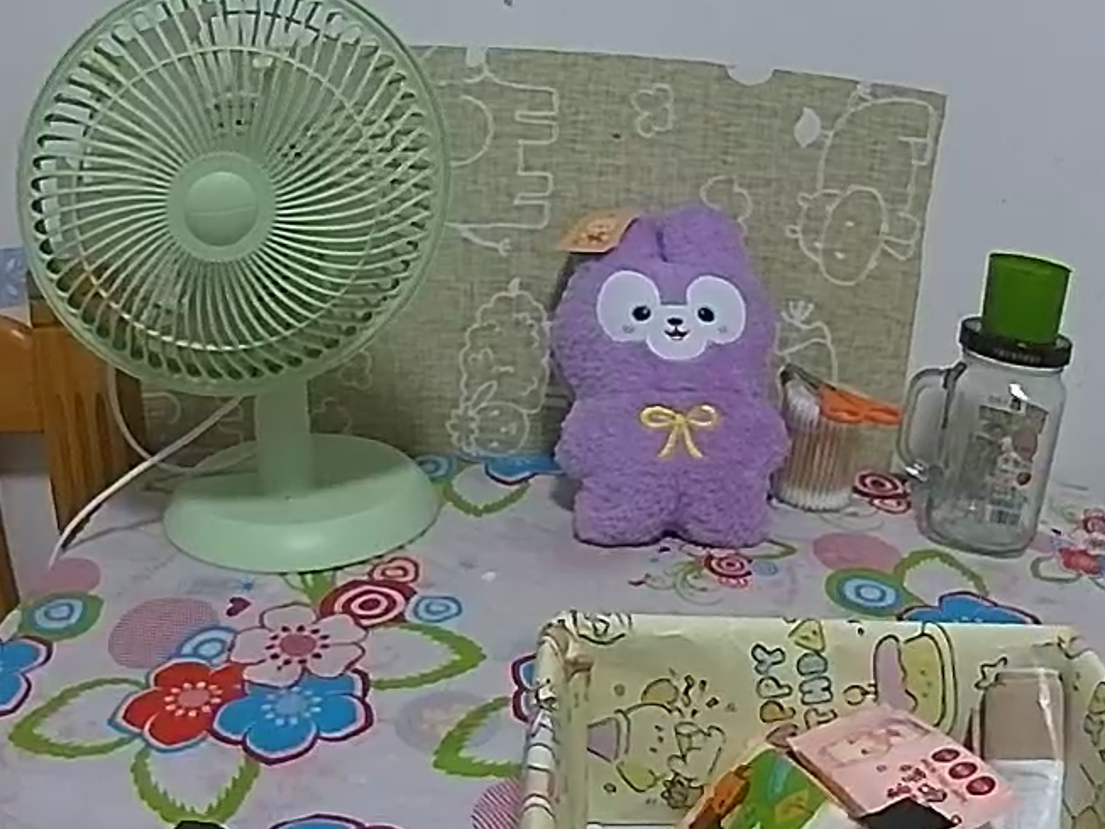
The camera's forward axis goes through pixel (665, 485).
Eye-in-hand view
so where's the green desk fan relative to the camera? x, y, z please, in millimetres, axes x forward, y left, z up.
(438, 204, 124)
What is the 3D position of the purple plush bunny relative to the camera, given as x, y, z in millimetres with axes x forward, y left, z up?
(598, 9, 78)
